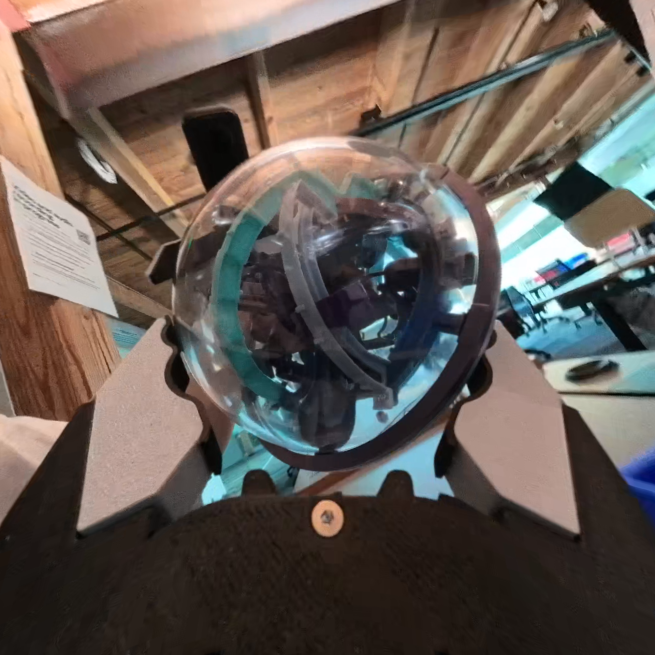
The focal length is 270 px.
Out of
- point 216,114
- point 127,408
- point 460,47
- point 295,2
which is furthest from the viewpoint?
point 460,47

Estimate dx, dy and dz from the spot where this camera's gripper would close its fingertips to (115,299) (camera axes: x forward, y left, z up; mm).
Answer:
(3449, 2774, 350)

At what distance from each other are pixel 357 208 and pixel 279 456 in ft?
0.335

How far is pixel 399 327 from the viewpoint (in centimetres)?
9.7

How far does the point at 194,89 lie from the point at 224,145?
2773 mm

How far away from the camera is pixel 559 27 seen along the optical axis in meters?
3.207

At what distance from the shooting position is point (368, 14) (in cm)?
225.0

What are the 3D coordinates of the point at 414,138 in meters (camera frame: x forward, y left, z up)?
(3.900, -1.232, 2.680)

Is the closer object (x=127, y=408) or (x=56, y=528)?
(x=56, y=528)

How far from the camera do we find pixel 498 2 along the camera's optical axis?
2.594 meters

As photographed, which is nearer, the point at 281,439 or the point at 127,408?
the point at 127,408

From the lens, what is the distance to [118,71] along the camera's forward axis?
1.227m

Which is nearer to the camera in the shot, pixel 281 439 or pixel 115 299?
pixel 281 439

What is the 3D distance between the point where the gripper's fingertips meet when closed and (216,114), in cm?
18.2

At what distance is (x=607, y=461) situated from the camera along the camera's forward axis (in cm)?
6.3

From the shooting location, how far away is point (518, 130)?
16.320 ft

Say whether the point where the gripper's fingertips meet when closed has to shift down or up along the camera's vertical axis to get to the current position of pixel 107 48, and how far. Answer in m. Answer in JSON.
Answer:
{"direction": "up", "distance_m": 1.231}

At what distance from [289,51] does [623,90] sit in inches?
244.20

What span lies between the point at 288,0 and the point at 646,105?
22.149ft

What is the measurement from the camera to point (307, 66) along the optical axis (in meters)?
2.396

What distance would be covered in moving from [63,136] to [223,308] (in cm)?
309.9

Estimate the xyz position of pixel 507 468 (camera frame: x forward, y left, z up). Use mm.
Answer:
(62, -40, -32)

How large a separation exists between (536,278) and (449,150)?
2.550m

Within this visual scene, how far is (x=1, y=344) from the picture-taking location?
690mm

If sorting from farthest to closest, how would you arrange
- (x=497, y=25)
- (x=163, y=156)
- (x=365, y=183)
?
(x=497, y=25), (x=163, y=156), (x=365, y=183)

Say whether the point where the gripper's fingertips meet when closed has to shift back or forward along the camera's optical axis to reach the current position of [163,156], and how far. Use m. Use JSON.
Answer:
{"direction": "forward", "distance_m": 2.378}

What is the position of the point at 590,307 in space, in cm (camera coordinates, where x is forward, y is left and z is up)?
(418.2, -400.5, 30.4)
